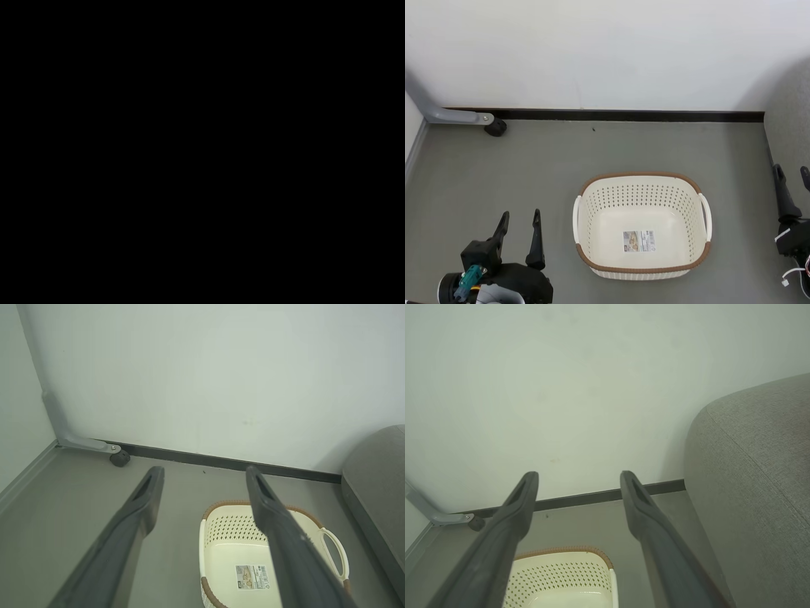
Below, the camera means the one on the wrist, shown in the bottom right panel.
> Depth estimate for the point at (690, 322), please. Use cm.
Around 46 cm.
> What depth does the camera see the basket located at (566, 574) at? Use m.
0.49 m.
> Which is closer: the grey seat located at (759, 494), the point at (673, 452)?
It looks like the grey seat located at (759, 494) is nearer.
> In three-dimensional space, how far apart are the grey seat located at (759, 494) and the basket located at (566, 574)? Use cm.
approx 44 cm
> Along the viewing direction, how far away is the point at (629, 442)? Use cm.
It's 62 cm away.
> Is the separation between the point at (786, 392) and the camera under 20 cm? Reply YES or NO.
NO
